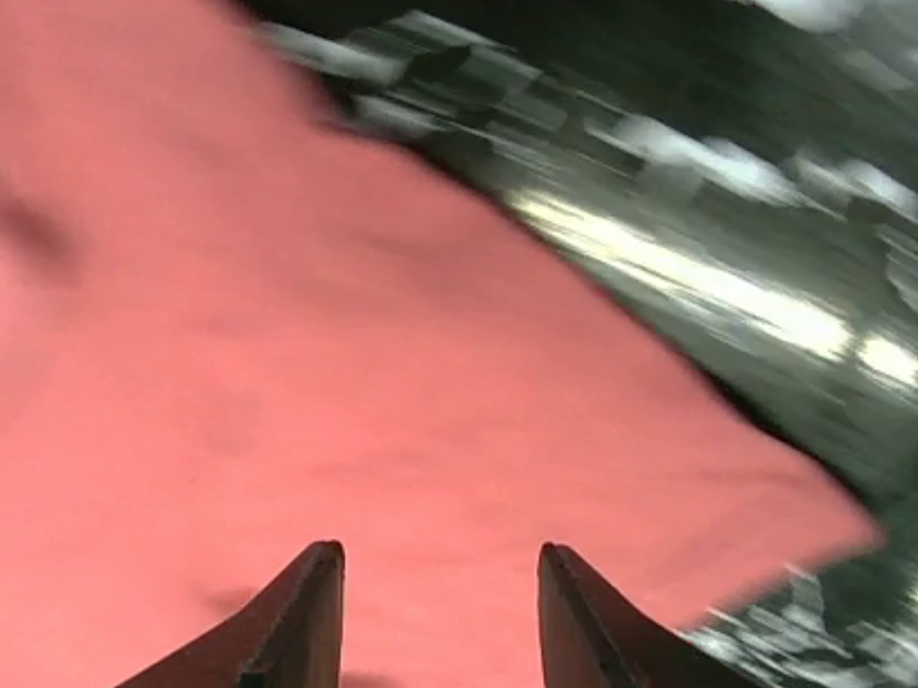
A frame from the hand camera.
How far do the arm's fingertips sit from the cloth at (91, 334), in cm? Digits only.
13.1

